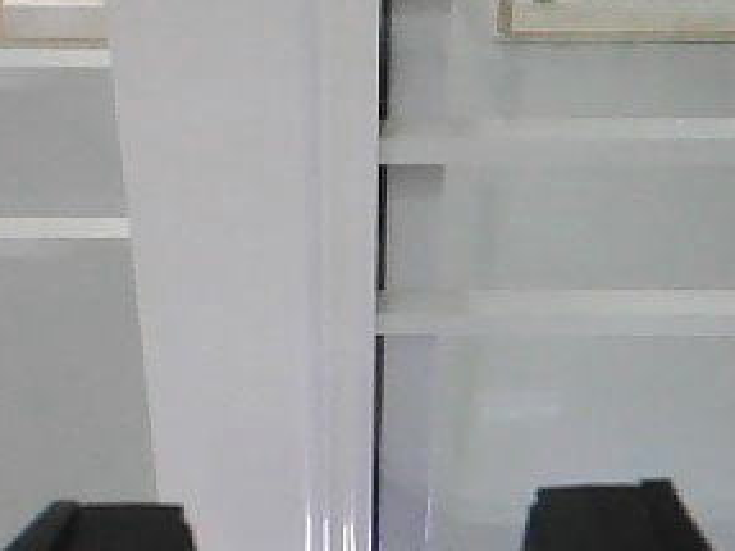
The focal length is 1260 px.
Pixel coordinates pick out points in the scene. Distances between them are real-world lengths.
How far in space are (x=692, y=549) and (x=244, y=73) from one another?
0.275 metres

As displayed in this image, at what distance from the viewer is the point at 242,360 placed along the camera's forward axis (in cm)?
41.7

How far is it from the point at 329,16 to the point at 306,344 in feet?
0.373

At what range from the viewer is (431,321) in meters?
0.417

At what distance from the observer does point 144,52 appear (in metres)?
0.357

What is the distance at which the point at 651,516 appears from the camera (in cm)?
10.7

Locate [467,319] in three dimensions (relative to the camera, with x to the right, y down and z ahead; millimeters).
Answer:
(33, 14, 417)

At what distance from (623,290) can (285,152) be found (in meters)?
0.122

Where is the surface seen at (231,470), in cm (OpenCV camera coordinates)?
(-4.8, 6.8, 44.5)

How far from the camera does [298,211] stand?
0.386 meters

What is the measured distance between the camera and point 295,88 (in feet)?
1.192

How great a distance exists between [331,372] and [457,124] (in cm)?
9.6

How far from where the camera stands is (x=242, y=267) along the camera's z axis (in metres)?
0.397

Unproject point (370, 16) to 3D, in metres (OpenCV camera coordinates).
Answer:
(0.001, -0.072, 0.352)

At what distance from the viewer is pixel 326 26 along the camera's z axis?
353mm

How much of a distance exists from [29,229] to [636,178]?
0.727ft

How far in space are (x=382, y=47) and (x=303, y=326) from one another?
0.097 metres

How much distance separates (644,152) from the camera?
1.260 feet
